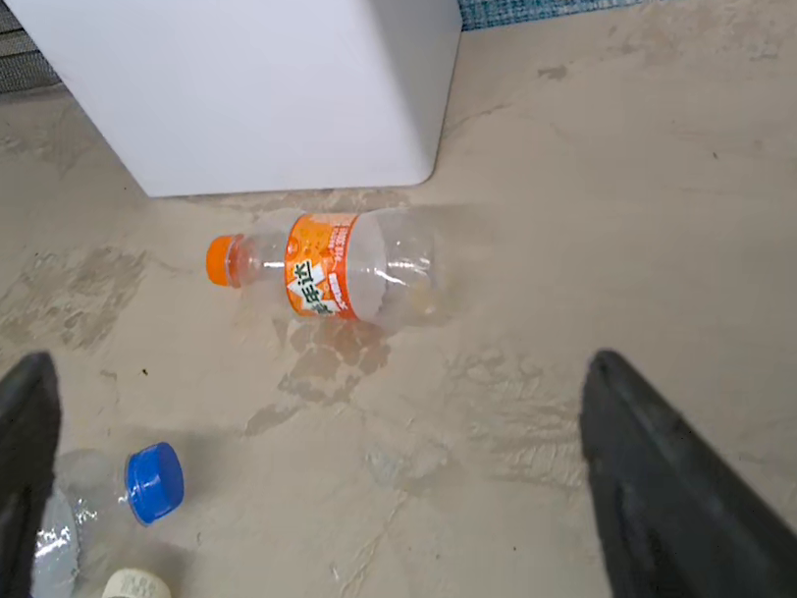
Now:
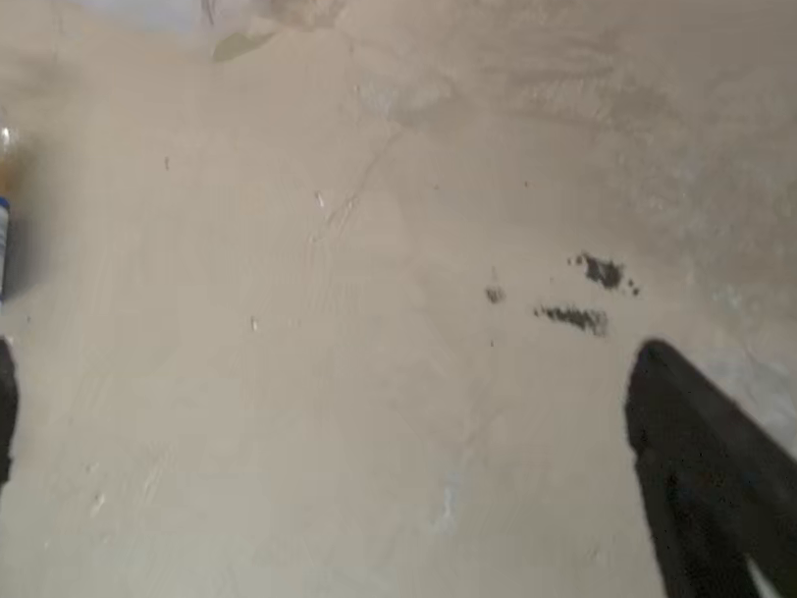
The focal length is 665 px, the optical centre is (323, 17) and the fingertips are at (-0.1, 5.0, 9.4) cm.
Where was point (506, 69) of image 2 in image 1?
[492, 436]
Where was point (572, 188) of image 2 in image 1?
[553, 551]
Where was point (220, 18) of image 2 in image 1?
[254, 394]
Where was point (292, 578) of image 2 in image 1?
out of view
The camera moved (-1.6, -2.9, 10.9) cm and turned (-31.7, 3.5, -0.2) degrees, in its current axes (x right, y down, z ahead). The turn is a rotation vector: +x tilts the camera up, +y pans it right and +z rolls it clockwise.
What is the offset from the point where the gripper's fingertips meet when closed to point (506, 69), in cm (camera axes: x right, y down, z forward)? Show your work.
Match in image 1: (492, 436)
Lens distortion: small
Without the rotation = (492, 436) rotated by (31.7, -3.5, 0.2) degrees = (426, 21)
Shift in x = 426 - 506 = -80 px
Pixels from centre = 426 - 323 = 103 px
Depth = (focal length × move right - pixels from centre × move ahead) / shift = (665 × (-1.6) - 103 × 10.9) / (-80) = (-1064 - 1122.7) / (-80) = -2186.7 / (-80) = 27.3 cm
Right of the camera = (x - centre x) × depth / focal length = (506 - 323) × 27.3 / 665 = 7.5 cm
Down from the camera = (y - centre y) × depth / focal length = (69 - 17) × 27.3 / 665 = 2.1 cm
From the fingertips = (right, down, depth) - fingertips = (7.5, 2.1, 27.3) - (-0.1, 5.0, 9.4) = (7.6, -2.9, 17.9) cm
Is that point where the fingertips would close? no
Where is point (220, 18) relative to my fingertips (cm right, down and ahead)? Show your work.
Match in image 1: (254, 394)
Lens distortion: small, but non-square pixels can throw off triangulation
Depth ≈ 32.6 cm
Right of the camera = (x - centre x) × depth / focal length = (220 - 323) × 32.6 / 665 = -5.0 cm
Down from the camera = (y - centre y) × depth / focal length = (18 - 17) × 32.6 / 665 = 0.0 cm
From the fingertips = (right, down, depth) - fingertips = (-5.0, 0.0, 32.6) - (-0.1, 5.0, 9.4) = (-4.9, -5.0, 23.2) cm
Is that point where the fingertips would close? no
